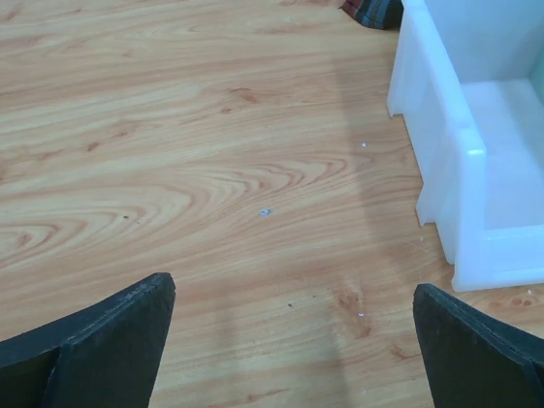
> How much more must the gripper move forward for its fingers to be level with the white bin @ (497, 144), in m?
approximately 0.144 m
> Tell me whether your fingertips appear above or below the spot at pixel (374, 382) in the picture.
above
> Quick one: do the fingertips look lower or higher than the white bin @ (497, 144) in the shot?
lower
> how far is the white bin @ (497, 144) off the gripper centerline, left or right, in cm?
13.2 cm right
